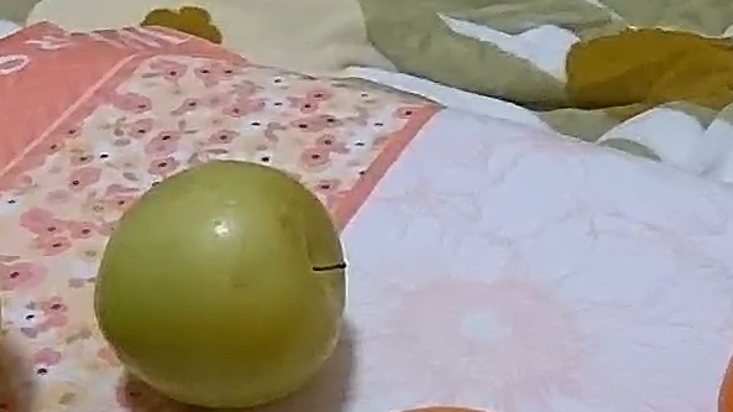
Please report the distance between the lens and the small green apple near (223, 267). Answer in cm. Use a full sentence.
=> The estimated depth of the small green apple near (223, 267) from the camera is 17.9 cm.
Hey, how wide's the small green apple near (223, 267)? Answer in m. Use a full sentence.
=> Measured across, the small green apple near (223, 267) comes to 0.053 m.
